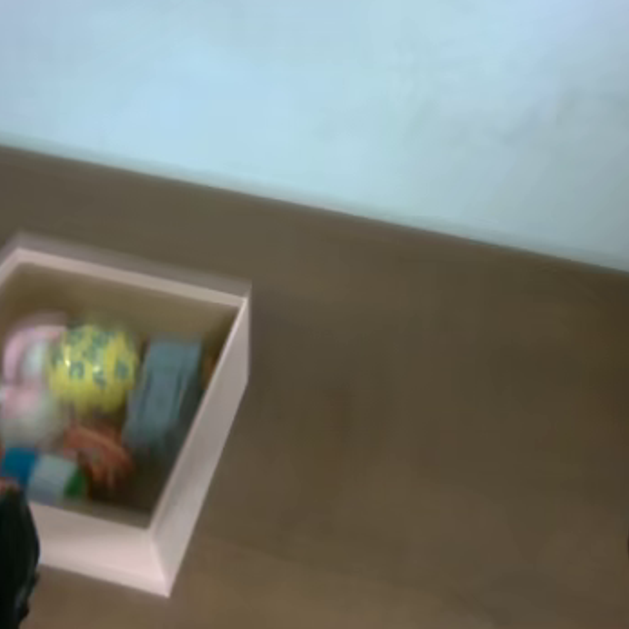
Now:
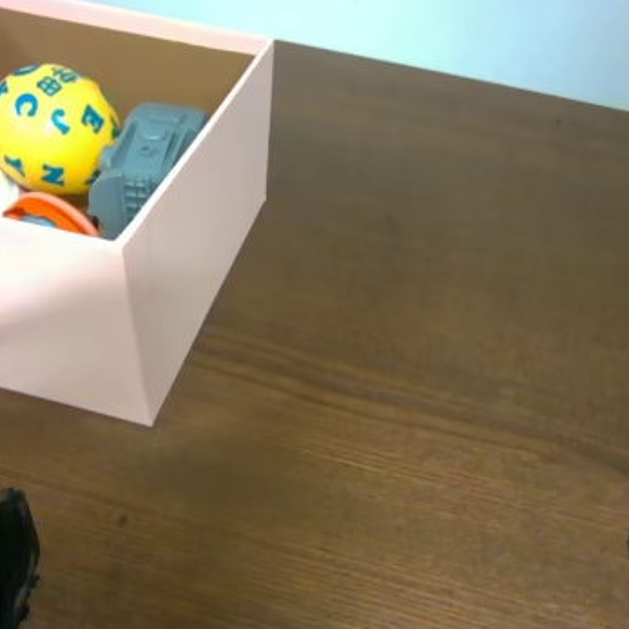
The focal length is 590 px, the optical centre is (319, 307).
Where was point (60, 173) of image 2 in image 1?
[100, 408]
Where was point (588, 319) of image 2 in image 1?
[486, 484]
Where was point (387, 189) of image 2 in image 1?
[343, 363]
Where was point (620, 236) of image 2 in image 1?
[524, 398]
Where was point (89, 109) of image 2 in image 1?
[118, 363]
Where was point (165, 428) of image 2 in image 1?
[179, 599]
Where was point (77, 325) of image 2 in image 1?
[122, 557]
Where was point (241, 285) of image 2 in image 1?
[230, 469]
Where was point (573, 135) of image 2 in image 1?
[501, 288]
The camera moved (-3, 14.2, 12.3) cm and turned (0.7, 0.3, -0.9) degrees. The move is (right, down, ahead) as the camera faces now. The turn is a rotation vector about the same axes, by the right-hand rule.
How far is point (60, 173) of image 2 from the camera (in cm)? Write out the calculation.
Match in image 1: (100, 408)
Lens distortion: small
With the camera's turn undone = (100, 408) rotated by (-0.7, -0.3, 0.9) degrees = (94, 412)
Disparity in y = 412 - 173 = 239 px
Pixels from centre = 412 - 307 = 105 px
Depth = (focal length * move down - pixels from centre * move ahead) / disparity = (590 * 14.2 - 105 * 12.3) / 239 = (8378 - 1291.5) / 239 = 7086.5 / 239 = 29.7 cm
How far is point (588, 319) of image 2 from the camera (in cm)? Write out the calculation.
Match in image 1: (486, 484)
Lens distortion: small
With the camera's turn undone = (486, 484) rotated by (-0.7, -0.3, 0.9) degrees = (480, 494)
Disparity in y = 494 - 319 = 175 px
Pixels from centre = 494 - 307 = 187 px
Depth = (focal length * move down - pixels from centre * move ahead) / disparity = (590 * 14.2 - 187 * 12.3) / 175 = (8378 - 2300.1) / 175 = 6077.9 / 175 = 34.7 cm
